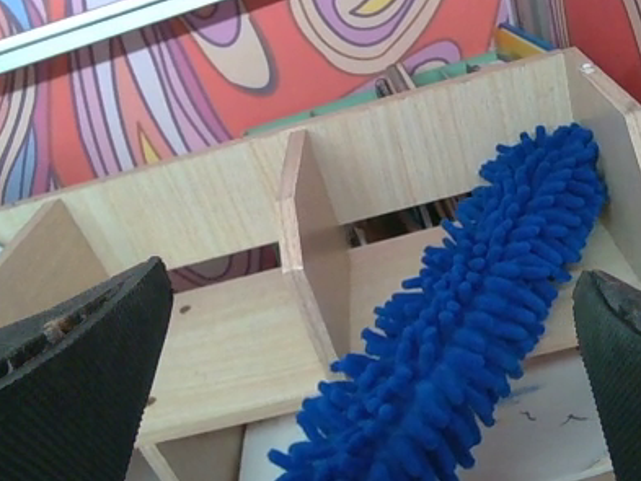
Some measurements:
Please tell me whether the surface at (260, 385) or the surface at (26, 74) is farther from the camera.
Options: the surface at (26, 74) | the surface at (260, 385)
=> the surface at (26, 74)
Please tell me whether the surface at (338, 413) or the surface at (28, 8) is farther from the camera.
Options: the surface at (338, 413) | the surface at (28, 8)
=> the surface at (28, 8)
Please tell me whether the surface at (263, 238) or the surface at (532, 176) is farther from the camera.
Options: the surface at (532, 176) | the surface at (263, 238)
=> the surface at (263, 238)
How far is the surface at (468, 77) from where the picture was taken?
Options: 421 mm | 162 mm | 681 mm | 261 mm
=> 421 mm
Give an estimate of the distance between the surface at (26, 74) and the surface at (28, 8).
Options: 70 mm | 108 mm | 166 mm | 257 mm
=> 70 mm
